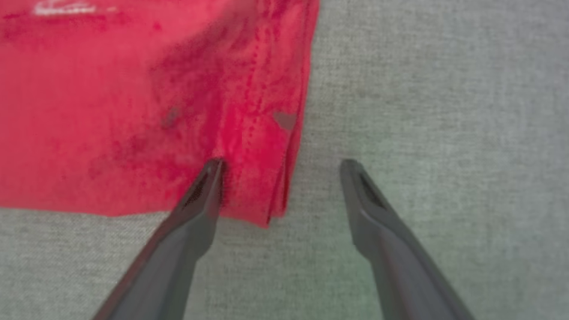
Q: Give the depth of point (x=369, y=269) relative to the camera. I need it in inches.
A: 4.3 inches
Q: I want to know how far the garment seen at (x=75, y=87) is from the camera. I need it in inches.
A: 3.7 inches
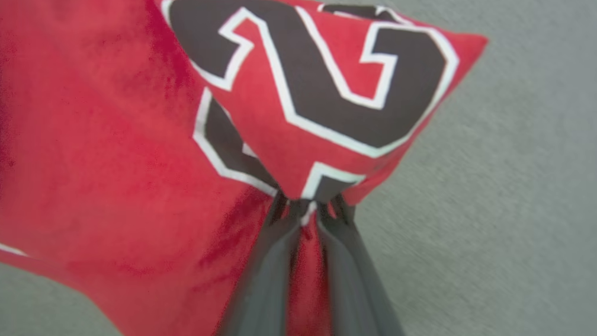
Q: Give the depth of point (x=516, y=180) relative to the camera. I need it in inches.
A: 7.5 inches
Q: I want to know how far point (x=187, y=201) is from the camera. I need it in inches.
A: 5.4 inches
